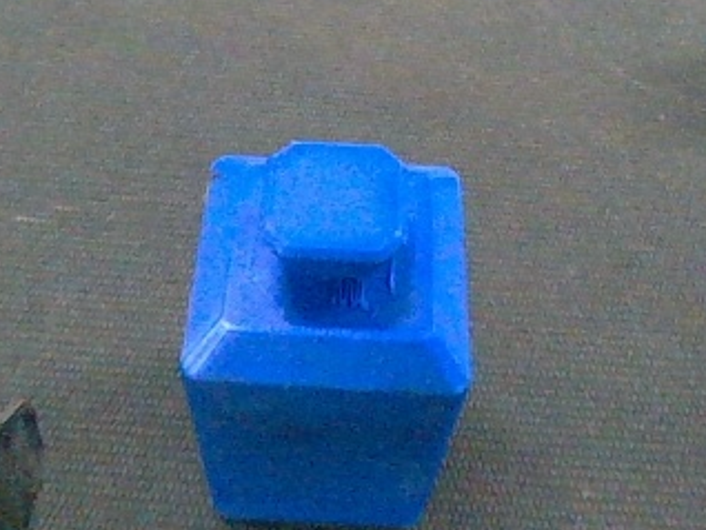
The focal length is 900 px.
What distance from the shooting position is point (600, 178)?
26.2 cm

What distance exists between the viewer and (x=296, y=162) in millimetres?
137

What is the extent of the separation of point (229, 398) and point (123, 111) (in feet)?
0.49

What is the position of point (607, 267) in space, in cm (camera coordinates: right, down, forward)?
(6.8, 0.0, 24.3)

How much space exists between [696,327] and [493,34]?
12.1cm

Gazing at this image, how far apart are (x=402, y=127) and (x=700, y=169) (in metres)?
0.09

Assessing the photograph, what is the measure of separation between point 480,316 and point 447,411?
8.8cm

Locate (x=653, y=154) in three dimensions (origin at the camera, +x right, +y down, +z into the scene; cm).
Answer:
(8.9, -3.3, 26.9)

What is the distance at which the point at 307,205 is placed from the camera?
0.428 ft

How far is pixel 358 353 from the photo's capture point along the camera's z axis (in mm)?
136

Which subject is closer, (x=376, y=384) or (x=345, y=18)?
(x=376, y=384)

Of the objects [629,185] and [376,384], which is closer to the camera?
[376,384]

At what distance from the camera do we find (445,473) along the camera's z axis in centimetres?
20.7

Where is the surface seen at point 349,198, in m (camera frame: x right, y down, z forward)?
(-0.001, -0.010, 0.132)

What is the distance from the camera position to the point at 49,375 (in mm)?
214

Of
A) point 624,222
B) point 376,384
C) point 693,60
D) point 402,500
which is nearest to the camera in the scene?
point 376,384

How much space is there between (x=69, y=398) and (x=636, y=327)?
0.14 metres

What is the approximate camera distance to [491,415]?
216 mm

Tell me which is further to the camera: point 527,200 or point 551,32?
point 551,32

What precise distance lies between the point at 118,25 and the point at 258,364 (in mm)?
191

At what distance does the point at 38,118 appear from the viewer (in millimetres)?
263

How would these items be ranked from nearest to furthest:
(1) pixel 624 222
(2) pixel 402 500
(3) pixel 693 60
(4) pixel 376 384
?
(4) pixel 376 384 → (2) pixel 402 500 → (1) pixel 624 222 → (3) pixel 693 60

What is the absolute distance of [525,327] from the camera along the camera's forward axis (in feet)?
0.76
